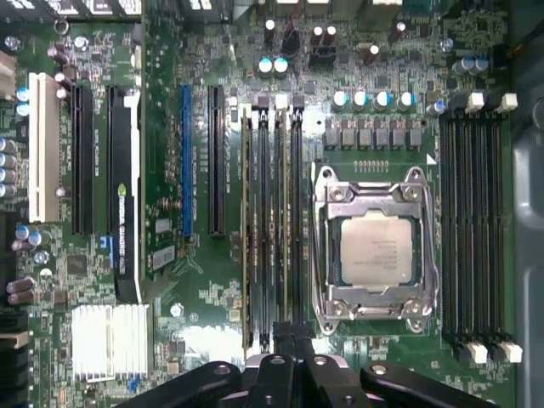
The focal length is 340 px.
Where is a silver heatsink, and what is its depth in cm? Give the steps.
Position in the image: (111, 341)
Opposite edges: (72, 344), (147, 342)
Size in the image = sqrt((147 - 72)^2 + (344 - 342)^2) = 75 px
True size: about 4.3 cm
Distance from the camera = focal length * true size / size in the image = 340 * 4.3 / 75 = 19.5 cm
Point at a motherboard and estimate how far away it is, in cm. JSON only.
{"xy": [205, 290], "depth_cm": 20.7}
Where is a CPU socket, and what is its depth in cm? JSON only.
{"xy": [376, 250], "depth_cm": 20.2}
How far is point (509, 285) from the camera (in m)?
0.210
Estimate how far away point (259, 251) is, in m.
0.206
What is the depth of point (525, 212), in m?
0.206
